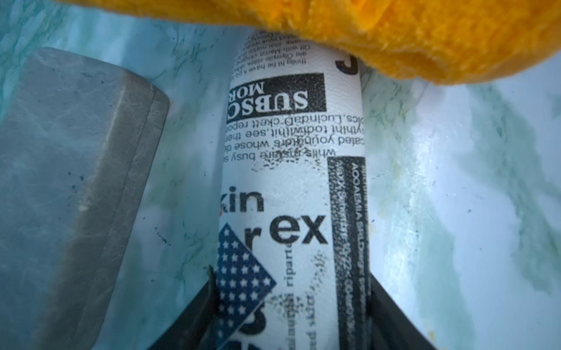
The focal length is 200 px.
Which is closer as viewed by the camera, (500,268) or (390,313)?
(390,313)

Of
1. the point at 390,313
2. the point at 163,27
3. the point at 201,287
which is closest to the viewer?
the point at 390,313

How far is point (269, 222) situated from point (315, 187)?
0.068ft

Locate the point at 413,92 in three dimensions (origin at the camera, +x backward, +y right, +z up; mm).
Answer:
(-116, 73, 40)

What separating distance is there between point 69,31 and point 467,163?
285 mm

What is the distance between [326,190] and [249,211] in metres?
0.030

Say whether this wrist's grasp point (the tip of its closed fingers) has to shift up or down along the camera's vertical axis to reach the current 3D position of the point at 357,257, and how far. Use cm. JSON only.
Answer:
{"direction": "up", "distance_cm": 1.9}

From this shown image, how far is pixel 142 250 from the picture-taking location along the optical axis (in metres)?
0.124

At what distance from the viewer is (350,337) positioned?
0.067 m

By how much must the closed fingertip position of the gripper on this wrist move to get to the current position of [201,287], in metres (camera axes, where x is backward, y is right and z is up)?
(-0.023, -0.054, -0.019)

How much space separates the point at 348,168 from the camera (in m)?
0.077

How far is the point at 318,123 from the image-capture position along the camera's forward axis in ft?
0.256

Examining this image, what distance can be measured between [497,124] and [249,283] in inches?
5.88

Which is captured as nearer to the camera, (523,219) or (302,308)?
(302,308)

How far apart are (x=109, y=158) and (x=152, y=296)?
0.269ft

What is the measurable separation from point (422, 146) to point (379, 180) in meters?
0.030

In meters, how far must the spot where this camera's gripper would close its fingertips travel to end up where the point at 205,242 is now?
0.058

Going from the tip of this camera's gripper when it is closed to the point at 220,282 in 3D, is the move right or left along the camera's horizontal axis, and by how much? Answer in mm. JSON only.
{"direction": "left", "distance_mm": 27}

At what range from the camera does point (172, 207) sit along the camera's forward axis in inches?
4.92

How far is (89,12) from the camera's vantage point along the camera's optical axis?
0.148m

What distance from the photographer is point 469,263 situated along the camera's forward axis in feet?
0.343

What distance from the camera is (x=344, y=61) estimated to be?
8.6cm

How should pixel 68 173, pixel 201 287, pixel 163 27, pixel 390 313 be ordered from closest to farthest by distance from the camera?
pixel 390 313, pixel 68 173, pixel 201 287, pixel 163 27

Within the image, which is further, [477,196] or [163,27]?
[163,27]

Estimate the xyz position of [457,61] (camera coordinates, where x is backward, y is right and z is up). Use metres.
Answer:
(-0.062, 0.053, 0.031)

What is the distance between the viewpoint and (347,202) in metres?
0.074

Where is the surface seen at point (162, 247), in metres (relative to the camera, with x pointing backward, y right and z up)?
(-0.123, -0.080, -0.049)
